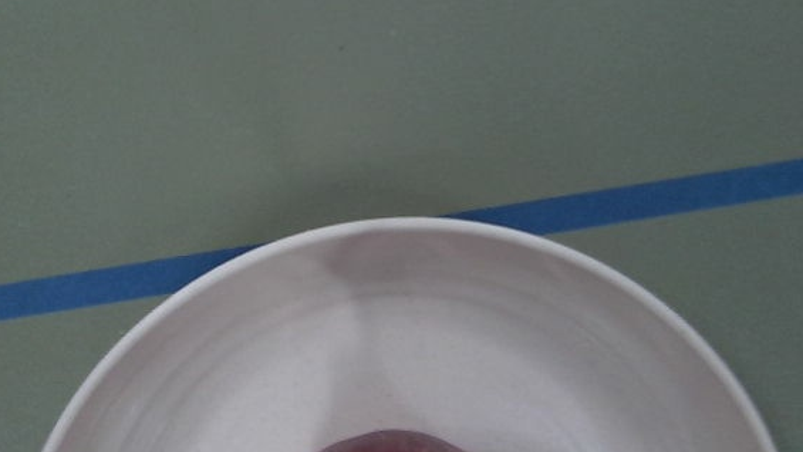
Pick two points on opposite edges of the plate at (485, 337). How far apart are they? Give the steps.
Real size ≈ 16.3 cm
Opposite edges: (74, 397), (746, 397)
Size in pixels = 746 − 74 = 672 px
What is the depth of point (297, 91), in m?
0.18
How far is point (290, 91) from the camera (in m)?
0.18
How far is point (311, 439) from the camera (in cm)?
18.4
